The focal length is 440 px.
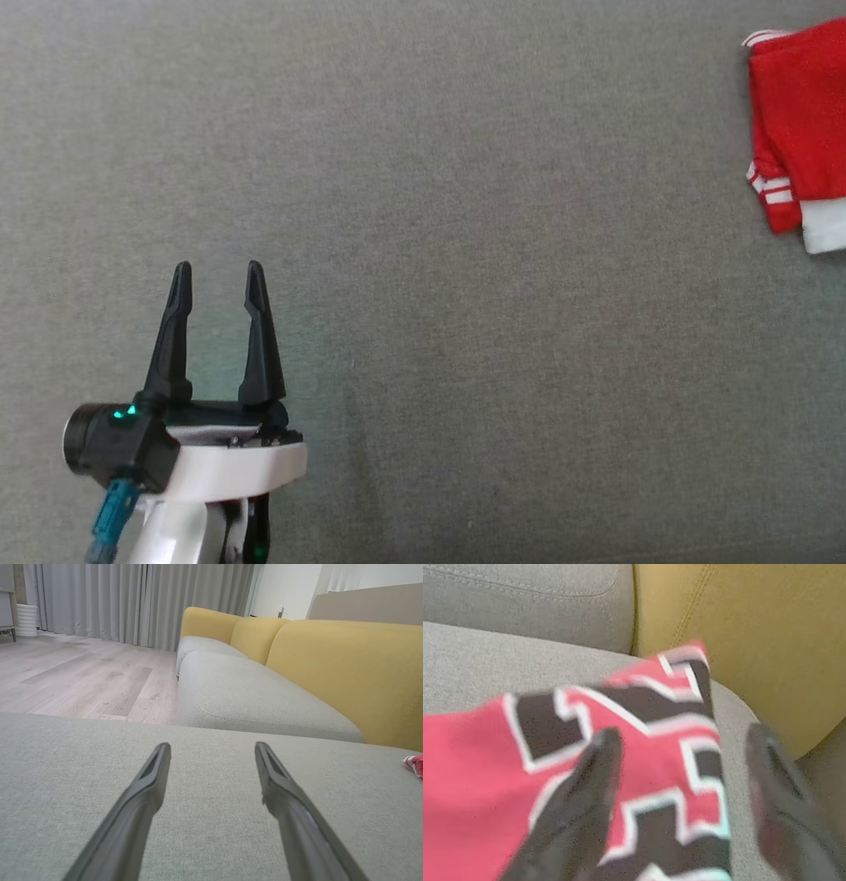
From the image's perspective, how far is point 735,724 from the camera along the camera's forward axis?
0.368 meters

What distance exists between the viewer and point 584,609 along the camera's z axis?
1.581ft

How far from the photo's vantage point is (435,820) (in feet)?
0.619

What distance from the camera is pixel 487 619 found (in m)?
0.450

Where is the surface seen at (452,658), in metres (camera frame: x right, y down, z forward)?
(-0.127, -0.045, 0.321)

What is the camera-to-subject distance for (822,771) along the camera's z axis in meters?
0.663

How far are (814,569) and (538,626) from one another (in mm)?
283

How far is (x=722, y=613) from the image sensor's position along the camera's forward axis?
446 millimetres

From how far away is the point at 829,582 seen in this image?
41.1 cm

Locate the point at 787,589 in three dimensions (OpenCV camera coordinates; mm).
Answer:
(150, -131, 417)

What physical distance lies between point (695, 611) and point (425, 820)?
13.61 inches

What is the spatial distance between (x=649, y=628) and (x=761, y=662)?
0.448 feet

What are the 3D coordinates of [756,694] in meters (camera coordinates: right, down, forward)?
(0.148, -0.034, 0.528)

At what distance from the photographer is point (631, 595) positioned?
20.84 inches

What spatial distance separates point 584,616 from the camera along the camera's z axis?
48.4cm
